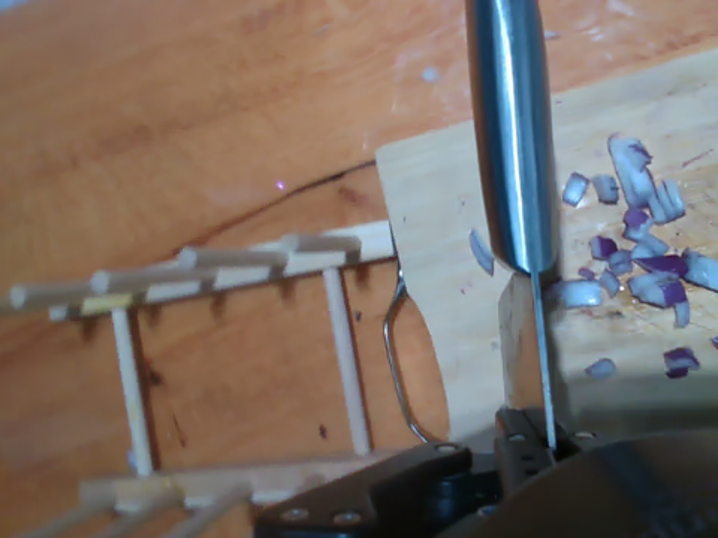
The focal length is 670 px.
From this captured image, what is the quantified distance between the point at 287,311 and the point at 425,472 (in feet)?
0.881

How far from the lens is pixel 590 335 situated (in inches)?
13.01

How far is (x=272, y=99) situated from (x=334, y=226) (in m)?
0.082

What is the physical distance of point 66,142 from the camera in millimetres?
434

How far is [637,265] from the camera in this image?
0.321m

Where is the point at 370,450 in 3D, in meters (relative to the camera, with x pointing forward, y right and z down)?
(0.373, 0.006, 0.100)

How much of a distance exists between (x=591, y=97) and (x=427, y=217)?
0.333 ft

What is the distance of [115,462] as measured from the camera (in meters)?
0.425

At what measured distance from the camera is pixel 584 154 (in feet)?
1.087

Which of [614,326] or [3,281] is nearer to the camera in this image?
[614,326]

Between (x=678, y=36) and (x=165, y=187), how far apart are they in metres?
0.297

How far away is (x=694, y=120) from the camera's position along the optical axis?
0.317 metres

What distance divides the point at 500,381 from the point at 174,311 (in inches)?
7.80

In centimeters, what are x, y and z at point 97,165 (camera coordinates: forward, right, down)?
(42.8, -15.8, -6.3)

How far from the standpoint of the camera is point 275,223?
39.6 cm

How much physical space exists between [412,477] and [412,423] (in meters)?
0.246

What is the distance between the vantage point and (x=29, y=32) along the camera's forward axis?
44.0 cm

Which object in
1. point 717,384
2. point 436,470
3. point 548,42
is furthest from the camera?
point 548,42

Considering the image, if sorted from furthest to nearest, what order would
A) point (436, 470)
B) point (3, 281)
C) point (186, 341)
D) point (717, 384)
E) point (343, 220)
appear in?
point (3, 281) → point (186, 341) → point (343, 220) → point (717, 384) → point (436, 470)

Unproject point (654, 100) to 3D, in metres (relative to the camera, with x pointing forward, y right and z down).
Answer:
(0.322, 0.144, -0.082)

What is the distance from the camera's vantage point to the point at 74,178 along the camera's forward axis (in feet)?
1.419

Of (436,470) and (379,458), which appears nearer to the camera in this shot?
(436,470)

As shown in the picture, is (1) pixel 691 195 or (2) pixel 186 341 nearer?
(1) pixel 691 195
